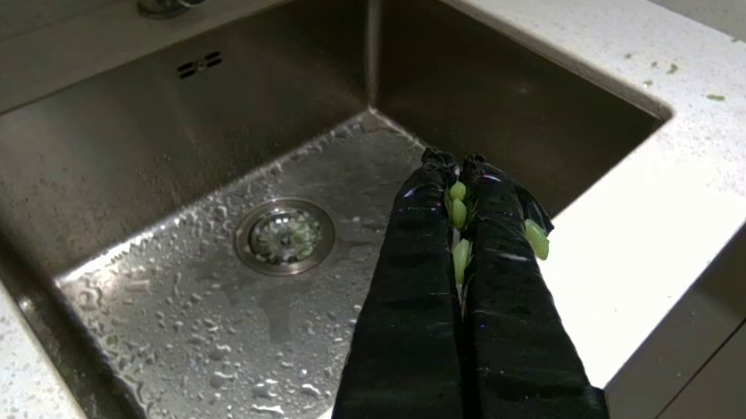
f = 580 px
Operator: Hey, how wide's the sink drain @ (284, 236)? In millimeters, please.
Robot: Something like 112 mm.
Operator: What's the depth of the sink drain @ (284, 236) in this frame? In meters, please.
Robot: Approximately 0.667 m.
